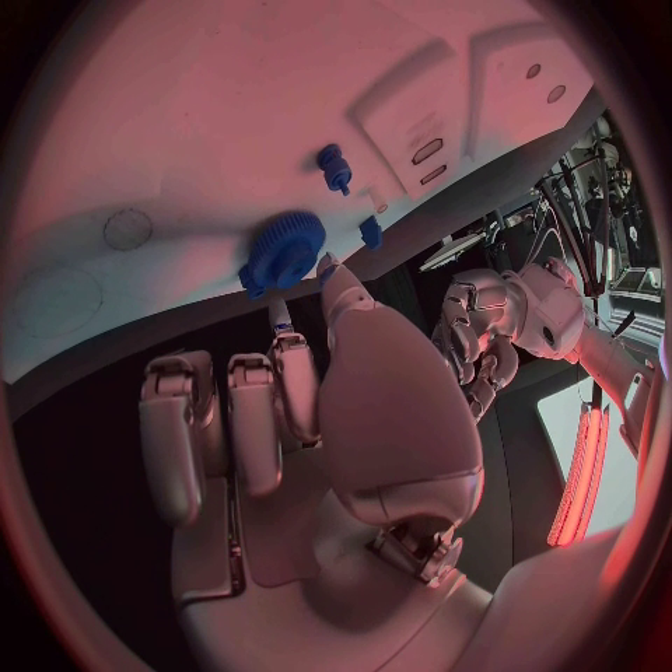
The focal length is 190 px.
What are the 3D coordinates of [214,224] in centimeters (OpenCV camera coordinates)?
(-6.5, -5.0, 8.7)

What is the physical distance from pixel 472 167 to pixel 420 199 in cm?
6.7

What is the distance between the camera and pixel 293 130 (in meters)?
0.061

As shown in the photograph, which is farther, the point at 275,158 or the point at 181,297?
the point at 181,297

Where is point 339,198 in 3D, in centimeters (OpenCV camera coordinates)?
(0.6, -8.2, 12.6)

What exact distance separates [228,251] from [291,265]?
0.047 m

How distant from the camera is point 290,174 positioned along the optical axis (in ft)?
0.276

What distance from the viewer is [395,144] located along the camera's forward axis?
0.265 feet

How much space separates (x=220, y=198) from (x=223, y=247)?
4.0 cm

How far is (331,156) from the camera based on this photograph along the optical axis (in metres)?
0.080

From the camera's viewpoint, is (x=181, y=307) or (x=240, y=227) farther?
(x=181, y=307)

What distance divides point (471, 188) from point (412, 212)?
10.7 cm

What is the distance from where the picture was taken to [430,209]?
22.9cm

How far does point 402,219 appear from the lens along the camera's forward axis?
0.745ft

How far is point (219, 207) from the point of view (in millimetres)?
78

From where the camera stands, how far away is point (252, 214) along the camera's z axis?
3.87 inches

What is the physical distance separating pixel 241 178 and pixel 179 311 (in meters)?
0.145

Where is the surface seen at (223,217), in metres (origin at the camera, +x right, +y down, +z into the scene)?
(-0.059, -0.052, 0.086)

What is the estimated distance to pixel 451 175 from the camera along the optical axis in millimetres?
130

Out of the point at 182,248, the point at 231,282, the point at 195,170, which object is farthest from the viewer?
the point at 231,282

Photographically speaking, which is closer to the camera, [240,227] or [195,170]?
[195,170]

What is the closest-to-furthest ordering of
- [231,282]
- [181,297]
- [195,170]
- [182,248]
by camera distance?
[195,170]
[182,248]
[181,297]
[231,282]

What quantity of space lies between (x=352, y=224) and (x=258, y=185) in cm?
11.7
